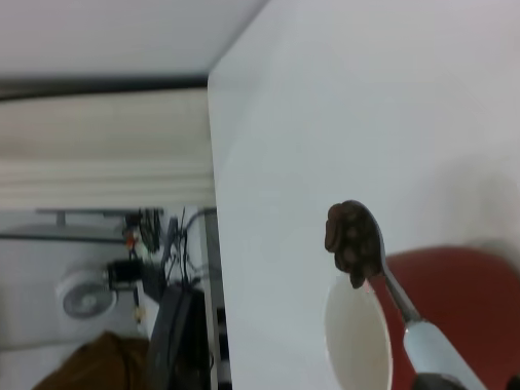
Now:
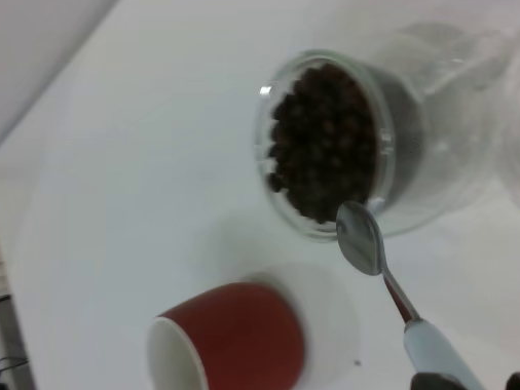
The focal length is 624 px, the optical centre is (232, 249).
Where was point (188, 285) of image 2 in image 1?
[398, 237]
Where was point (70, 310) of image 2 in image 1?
[267, 235]
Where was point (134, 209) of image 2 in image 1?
[352, 135]
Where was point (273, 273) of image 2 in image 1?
[517, 245]
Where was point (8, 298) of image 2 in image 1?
[214, 211]
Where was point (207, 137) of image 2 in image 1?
[464, 50]
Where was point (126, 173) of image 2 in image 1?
[352, 91]
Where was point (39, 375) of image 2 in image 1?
[229, 292]
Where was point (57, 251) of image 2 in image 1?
[264, 171]
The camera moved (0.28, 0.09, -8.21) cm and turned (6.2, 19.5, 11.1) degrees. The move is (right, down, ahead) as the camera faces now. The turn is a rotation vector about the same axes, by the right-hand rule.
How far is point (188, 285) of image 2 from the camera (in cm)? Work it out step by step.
Match in image 1: (398, 237)
Lens distortion: small
Corrected for the turn = (398, 237) rotated by (-6.2, -19.5, -11.1) degrees = (184, 294)
Parallax in y = 294 - 285 = 9 px, too small to triangulate
Depth by eye ≈ 54.4 cm
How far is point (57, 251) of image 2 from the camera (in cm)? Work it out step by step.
Match in image 1: (264, 171)
Lens distortion: small
Corrected for the turn = (264, 171) rotated by (-6.2, -19.5, -11.1) degrees = (38, 254)
Parallax in x = 38 - 57 = -19 px
Pixels from centre = 38 - 232 = -194 px
Depth = (focal length × move right - pixels from centre × move ahead) / parallax = (624 × 0.28 - (-194) × (-8.21)) / (-19) = (174.72 - 1592.74) / (-19) = -1418.02 / (-19) = 74.6 cm
